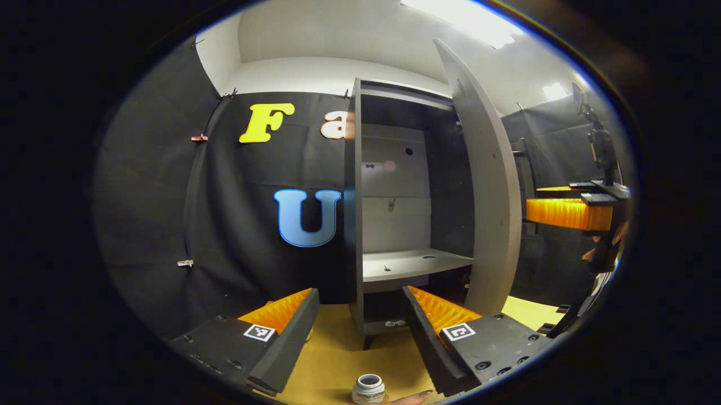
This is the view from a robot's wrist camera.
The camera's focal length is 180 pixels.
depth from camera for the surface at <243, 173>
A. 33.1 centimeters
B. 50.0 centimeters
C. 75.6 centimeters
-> C.
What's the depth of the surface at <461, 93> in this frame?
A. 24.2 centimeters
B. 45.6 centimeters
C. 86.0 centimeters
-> B.
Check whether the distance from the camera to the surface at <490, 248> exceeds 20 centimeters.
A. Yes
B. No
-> A.
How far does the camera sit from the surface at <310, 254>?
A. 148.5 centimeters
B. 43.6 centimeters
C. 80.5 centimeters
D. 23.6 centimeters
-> C.
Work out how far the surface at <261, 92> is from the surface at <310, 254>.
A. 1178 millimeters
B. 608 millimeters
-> A.
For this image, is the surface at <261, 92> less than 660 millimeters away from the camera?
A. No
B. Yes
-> A.
